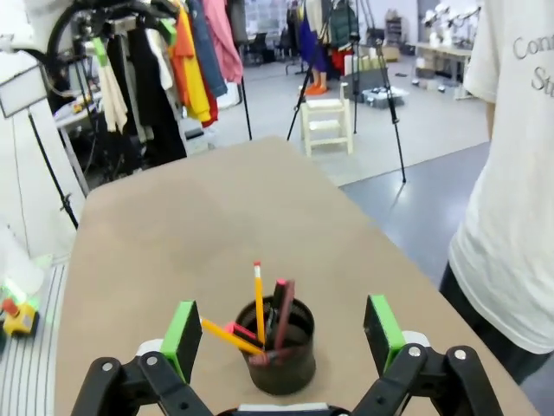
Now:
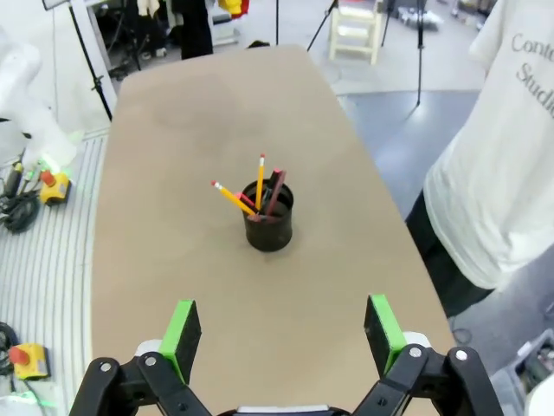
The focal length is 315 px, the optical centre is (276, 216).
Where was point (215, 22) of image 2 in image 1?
[188, 137]
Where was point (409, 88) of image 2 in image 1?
[392, 168]
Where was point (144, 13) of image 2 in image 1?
[113, 128]
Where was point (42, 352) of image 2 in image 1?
out of view
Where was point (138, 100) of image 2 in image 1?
[103, 216]
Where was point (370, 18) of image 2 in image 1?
[339, 105]
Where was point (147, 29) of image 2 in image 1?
[121, 149]
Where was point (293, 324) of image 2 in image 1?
out of view
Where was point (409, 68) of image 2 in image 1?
[386, 148]
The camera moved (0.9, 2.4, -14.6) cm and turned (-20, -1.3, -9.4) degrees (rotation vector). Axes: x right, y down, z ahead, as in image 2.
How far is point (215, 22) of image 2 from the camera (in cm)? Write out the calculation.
Match in image 1: (188, 137)
Lens distortion: too large to triangulate
Depth by eye ≈ 290.8 cm
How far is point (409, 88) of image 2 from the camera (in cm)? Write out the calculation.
Match in image 1: (392, 168)
Lens distortion: too large to triangulate
Depth by eye ≈ 238.8 cm
